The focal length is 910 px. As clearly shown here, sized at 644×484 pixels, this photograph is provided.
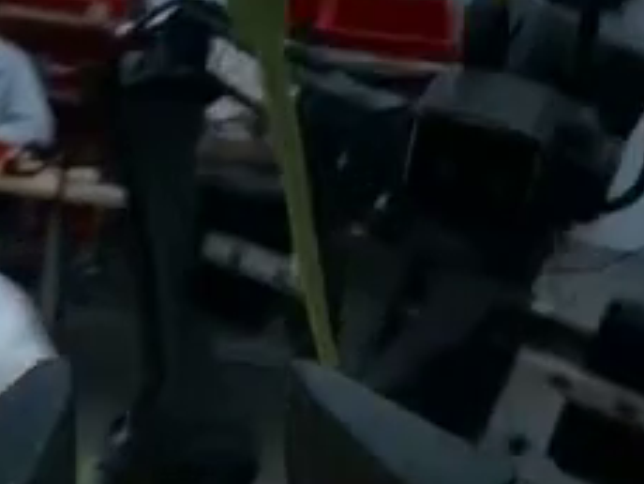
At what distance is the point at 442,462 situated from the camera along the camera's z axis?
82 mm

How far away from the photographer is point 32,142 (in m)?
2.864

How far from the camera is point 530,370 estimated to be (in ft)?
1.054

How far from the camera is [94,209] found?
2.664 meters

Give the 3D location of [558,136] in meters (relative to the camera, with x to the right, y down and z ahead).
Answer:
(0.073, -0.034, 0.317)

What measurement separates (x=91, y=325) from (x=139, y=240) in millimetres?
2694

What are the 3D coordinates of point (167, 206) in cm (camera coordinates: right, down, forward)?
(-10.4, -2.4, 60.9)

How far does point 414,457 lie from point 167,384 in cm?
51.8

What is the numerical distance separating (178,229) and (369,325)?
1.045ft

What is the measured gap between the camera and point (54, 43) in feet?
11.175

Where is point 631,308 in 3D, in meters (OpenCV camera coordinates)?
(0.093, 0.021, 0.312)

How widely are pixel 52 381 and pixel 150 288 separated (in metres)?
0.519

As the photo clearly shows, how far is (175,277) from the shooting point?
1.974 feet

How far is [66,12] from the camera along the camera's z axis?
11.127 feet

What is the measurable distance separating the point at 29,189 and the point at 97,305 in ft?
3.208

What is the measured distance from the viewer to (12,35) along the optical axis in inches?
132.74

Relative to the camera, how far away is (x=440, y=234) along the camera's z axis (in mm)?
335

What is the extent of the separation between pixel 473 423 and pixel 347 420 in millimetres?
234
